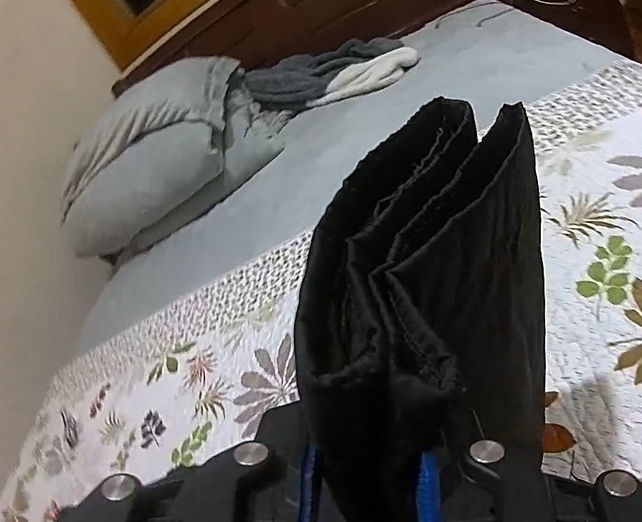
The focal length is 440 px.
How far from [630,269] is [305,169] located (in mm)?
905

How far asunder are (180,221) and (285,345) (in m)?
0.882

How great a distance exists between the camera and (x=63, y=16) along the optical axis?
1820 millimetres

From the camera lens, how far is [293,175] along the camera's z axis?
1.182 metres

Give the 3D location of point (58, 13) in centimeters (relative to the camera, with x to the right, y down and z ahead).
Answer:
(-146.8, -131.8, 180.4)

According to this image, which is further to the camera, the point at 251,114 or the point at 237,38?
the point at 237,38

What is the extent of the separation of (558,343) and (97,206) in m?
1.410

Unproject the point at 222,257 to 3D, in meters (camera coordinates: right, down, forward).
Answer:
(-0.240, -0.008, 1.058)

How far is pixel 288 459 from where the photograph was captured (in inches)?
3.15

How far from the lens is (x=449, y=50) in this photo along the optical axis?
1224 millimetres

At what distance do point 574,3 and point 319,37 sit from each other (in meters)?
1.121

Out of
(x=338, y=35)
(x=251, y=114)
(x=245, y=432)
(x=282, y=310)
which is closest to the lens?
(x=245, y=432)

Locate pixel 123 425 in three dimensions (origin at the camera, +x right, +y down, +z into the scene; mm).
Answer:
(-391, 317, 758)

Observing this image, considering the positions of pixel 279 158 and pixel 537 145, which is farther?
pixel 279 158

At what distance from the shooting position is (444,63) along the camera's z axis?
3.808ft

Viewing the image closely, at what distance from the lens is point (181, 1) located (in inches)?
72.96

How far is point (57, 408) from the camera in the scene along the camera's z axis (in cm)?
98.0

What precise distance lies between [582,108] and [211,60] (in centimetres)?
122.3

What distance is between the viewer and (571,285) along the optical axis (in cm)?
39.7

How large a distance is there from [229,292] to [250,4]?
150.3 centimetres

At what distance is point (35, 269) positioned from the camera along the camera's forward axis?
180.5 centimetres

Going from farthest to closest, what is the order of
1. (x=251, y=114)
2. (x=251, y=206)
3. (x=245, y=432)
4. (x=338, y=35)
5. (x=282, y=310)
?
(x=338, y=35), (x=251, y=114), (x=251, y=206), (x=282, y=310), (x=245, y=432)

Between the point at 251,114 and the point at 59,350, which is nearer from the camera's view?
the point at 251,114
